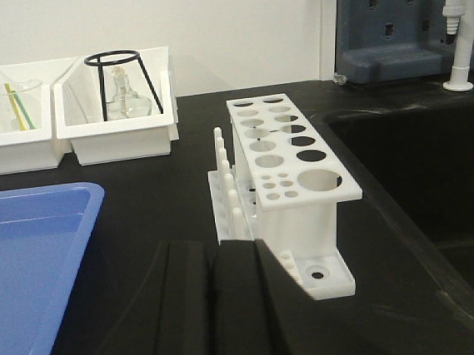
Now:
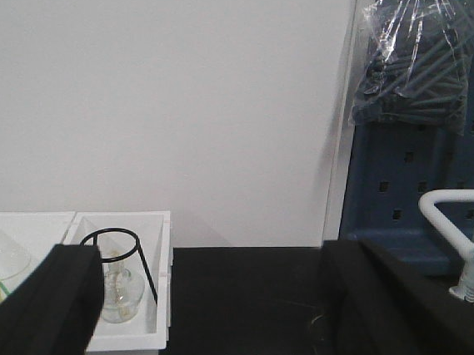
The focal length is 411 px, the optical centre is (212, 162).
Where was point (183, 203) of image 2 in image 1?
[181, 46]
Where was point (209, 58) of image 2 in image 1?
out of view
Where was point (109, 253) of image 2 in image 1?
[113, 71]
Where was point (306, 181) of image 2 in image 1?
[297, 9]
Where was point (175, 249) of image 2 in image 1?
[178, 97]
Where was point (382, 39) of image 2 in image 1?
out of view
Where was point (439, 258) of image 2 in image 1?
[431, 57]
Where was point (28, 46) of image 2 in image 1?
out of view
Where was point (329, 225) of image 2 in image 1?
[324, 53]
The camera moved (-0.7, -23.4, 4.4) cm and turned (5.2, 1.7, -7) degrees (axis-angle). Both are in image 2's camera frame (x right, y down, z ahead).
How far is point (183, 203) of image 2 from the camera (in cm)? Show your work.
In image 1: (181, 46)
Lens distortion: small
Corrected for the turn = (181, 46) rotated by (-5.2, -1.7, 7) degrees = (181, 82)
Disparity in y = 82 - 203 = -121 px
Pixels from centre = 82 - 162 = -80 px
Depth = (focal length * move down - pixels from centre * move ahead) / disparity = (411 * (-23.4) - (-80) * 4.4) / (-121) = (-9617.4 - (-352)) / (-121) = -9265.4 / (-121) = 76.6 cm
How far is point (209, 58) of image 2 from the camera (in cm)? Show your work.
In image 1: out of view, so can't triangulate
Estimated depth ≈ 67.0 cm
